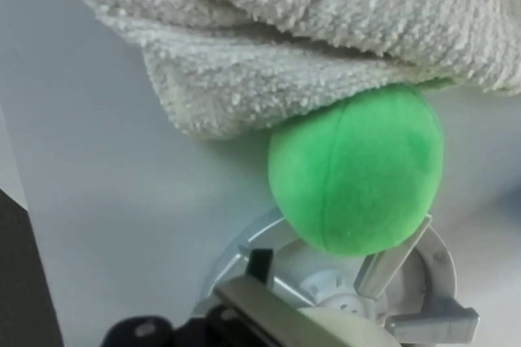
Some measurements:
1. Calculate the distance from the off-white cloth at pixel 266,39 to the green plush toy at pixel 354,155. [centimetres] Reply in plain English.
The Euclidean distance from the off-white cloth at pixel 266,39 to the green plush toy at pixel 354,155 measures 4.4 centimeters.
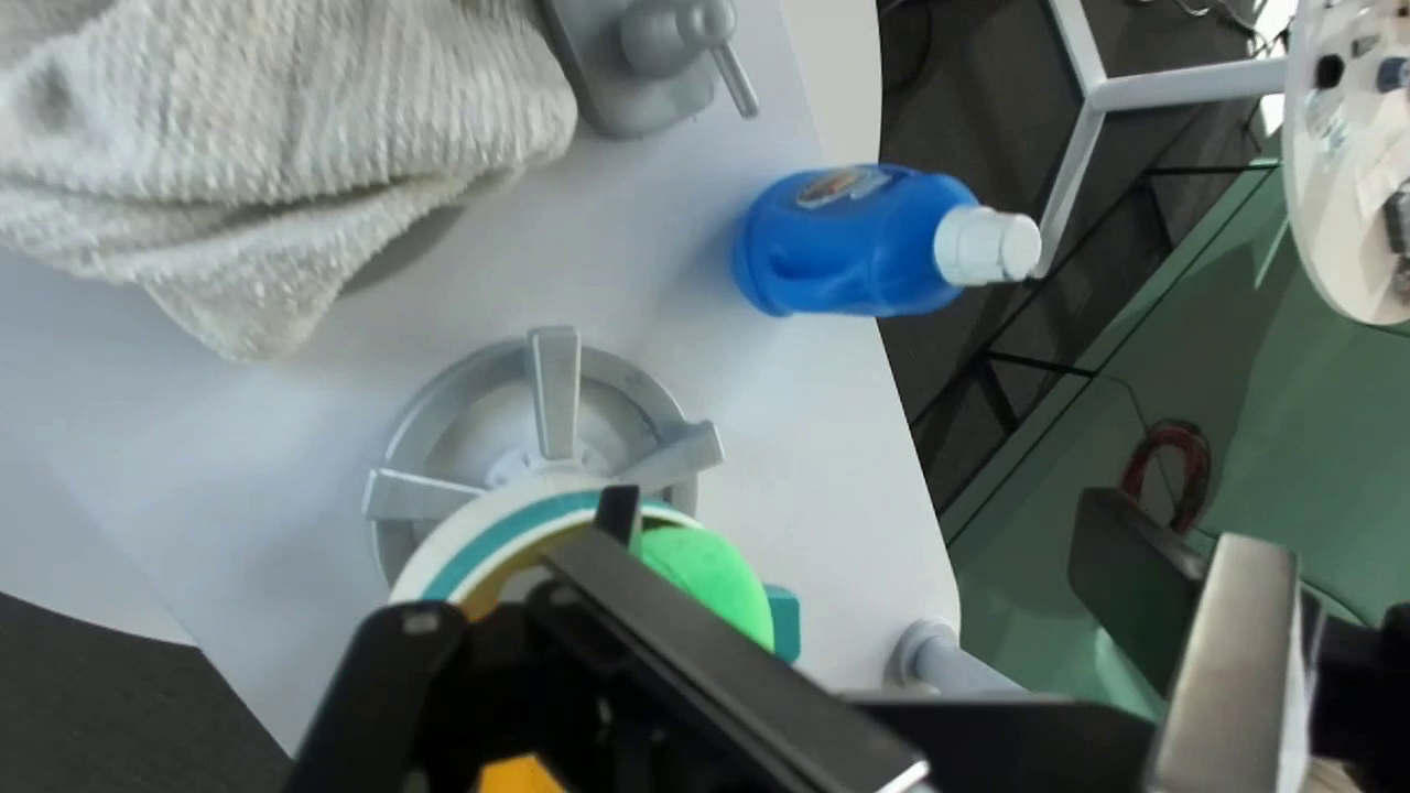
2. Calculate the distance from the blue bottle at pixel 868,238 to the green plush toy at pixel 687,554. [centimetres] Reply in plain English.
The Euclidean distance from the blue bottle at pixel 868,238 to the green plush toy at pixel 687,554 measures 11.9 centimeters.
